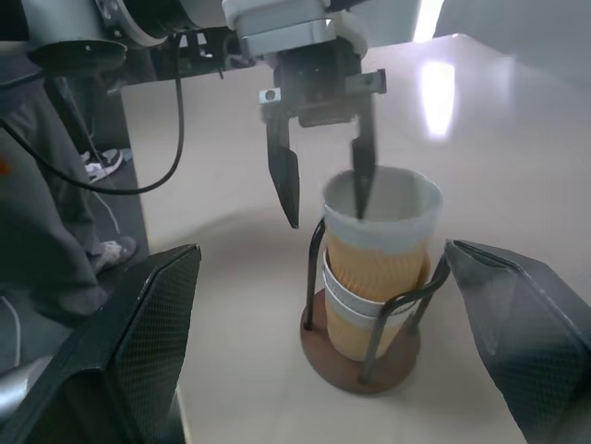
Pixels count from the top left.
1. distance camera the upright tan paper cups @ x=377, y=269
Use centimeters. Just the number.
21.3
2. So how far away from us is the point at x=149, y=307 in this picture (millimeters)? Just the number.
69
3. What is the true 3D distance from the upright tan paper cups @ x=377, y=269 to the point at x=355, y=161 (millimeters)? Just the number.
65
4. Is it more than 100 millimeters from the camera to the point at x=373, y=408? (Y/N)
Y
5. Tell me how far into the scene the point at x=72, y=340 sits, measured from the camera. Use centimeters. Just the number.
6.2
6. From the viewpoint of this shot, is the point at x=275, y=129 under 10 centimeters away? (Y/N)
N
